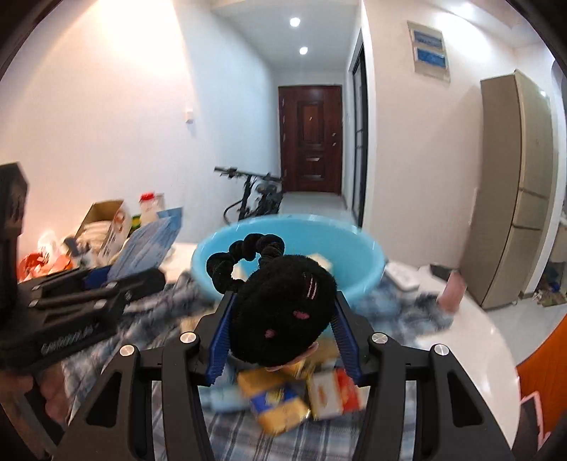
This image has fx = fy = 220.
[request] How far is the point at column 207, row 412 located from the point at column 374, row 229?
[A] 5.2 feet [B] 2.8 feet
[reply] A
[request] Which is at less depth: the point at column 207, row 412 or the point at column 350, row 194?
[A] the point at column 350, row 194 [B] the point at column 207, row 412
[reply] B
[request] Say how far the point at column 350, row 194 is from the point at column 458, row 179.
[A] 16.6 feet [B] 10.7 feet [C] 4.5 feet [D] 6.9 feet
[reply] D
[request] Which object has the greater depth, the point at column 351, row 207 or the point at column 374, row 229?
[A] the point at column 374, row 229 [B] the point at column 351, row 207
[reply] B
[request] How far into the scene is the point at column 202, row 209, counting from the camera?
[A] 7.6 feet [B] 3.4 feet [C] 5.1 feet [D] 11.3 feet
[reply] C
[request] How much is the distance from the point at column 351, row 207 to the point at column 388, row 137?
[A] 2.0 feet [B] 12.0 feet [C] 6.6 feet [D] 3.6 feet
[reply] C
